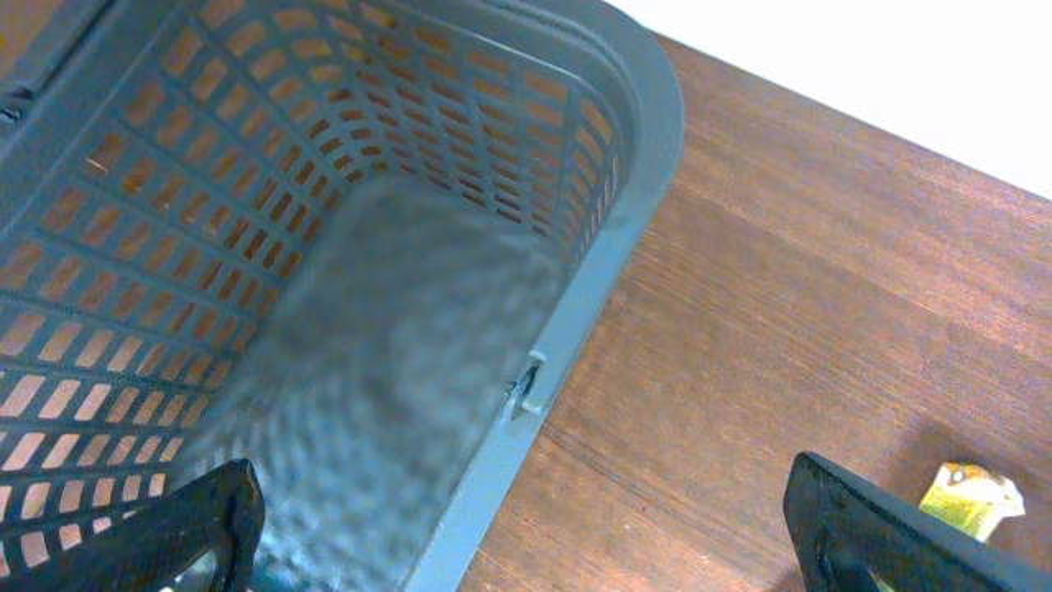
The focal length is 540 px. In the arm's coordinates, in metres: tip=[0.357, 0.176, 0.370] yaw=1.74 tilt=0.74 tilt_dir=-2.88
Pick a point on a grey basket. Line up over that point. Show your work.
Grey basket: pixel (334, 186)
Where the gripper would land: (561, 457)
Gap right in the image: about -0.201 m
Gap up in the image: about 0.231 m
Image right, in the arm's axes = (cos(yaw), sin(yaw)) = (cos(1.74), sin(1.74)) = (-0.168, 0.986)
Image up, in the arm's axes = (-sin(yaw), cos(yaw)) = (-0.986, -0.168)
Move = gap right * image right + gap up * image up = -0.201 * (-0.168, 0.986) + 0.231 * (-0.986, -0.168) = (-0.194, -0.237) m
Target = tip + move = (0.357, 0.176) + (-0.194, -0.237) = (0.163, -0.061) m
Length of the move = sqrt((-0.194)^2 + (-0.237)^2) = 0.306 m
Lined up before moving (within 0.02 m)? 0.306 >= 0.02, so no
